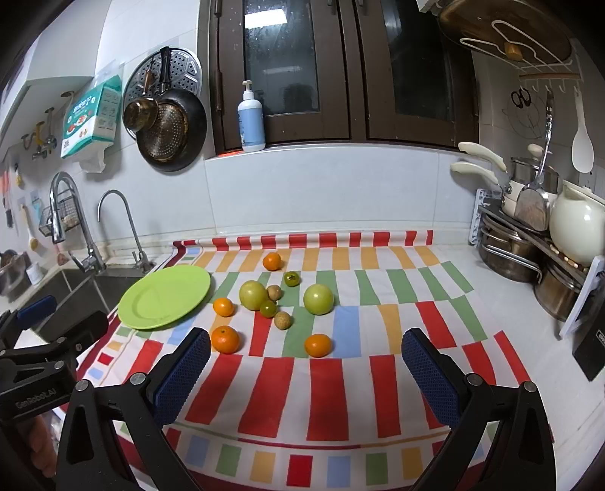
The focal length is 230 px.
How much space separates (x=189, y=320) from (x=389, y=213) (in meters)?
0.506

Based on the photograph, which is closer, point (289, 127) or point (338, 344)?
point (338, 344)

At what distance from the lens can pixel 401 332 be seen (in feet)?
1.036

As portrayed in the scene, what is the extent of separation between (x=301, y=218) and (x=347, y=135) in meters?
0.249

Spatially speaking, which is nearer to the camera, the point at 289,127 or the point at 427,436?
the point at 427,436

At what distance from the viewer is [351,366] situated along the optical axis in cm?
27.4

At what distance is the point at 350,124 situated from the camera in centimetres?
51.6

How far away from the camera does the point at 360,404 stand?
22.3 centimetres

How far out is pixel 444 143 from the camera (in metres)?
0.505

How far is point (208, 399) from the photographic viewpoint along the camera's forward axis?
0.232 metres

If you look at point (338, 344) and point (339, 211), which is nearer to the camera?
point (338, 344)

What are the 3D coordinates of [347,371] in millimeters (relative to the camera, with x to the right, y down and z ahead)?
(53, 141, 268)

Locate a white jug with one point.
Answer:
(575,230)

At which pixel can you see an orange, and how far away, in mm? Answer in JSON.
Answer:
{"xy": [318, 345], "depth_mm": 286}

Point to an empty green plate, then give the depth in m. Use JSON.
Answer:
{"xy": [165, 297], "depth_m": 0.421}

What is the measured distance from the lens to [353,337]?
0.319 metres

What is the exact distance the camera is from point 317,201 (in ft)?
1.812

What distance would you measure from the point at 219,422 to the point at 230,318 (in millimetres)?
186

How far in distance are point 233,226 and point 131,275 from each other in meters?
0.360

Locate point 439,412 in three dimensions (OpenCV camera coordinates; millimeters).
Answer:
(50, 57, 62)
